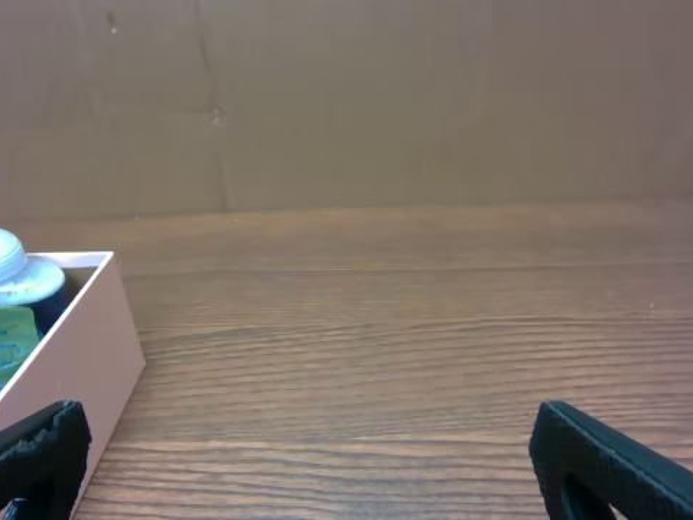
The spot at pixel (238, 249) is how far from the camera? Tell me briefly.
Approximately 531 mm.

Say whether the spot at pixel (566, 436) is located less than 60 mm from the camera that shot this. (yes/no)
no

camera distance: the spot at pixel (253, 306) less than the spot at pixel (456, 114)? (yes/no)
yes

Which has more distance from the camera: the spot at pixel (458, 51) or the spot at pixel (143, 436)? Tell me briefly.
The spot at pixel (458, 51).

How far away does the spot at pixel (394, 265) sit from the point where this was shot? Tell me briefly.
About 498 mm from the camera.

